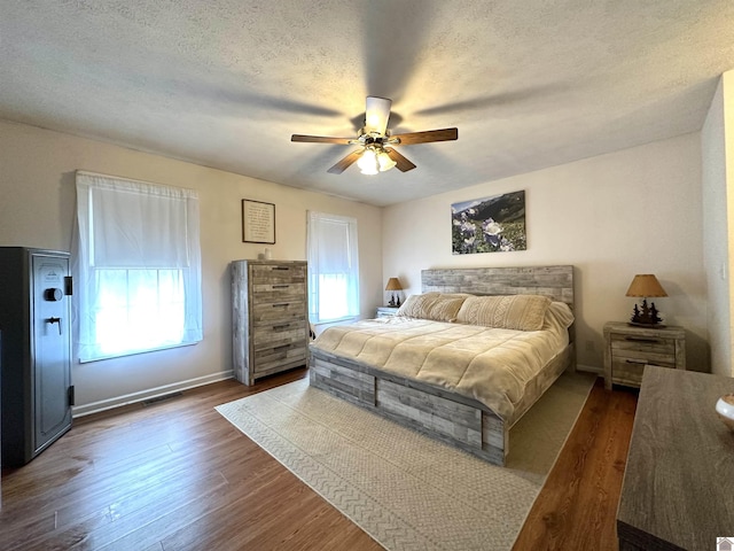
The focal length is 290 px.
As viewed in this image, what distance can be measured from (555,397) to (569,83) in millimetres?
2644

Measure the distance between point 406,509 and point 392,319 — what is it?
2350 millimetres

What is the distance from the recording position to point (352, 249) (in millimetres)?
4941

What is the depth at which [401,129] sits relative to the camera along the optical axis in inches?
101

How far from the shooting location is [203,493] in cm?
168

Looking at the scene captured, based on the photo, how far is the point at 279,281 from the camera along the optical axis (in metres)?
3.60

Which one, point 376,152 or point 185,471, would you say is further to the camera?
point 376,152

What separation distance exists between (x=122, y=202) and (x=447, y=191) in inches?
159

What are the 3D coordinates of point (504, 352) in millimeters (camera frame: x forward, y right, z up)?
(2107, 996, -562)

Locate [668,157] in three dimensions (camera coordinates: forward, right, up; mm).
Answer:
(2893, 3002, 1172)

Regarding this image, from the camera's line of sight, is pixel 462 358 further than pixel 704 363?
No

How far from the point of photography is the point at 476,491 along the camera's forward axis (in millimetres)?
1627

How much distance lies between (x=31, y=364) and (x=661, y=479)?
3.28 metres

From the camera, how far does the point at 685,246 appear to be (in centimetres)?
283

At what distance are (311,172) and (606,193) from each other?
3394 millimetres

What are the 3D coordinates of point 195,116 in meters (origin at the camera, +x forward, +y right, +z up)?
(2.33, -1.38, 1.28)

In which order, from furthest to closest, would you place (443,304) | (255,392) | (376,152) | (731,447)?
(443,304) > (255,392) > (376,152) > (731,447)

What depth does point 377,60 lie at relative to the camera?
1738 millimetres

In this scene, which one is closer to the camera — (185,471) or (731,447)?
(731,447)

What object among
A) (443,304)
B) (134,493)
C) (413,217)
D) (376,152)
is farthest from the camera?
(413,217)

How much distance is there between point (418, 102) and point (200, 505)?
9.55ft

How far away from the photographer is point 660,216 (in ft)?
9.67

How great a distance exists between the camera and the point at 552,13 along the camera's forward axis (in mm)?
1445
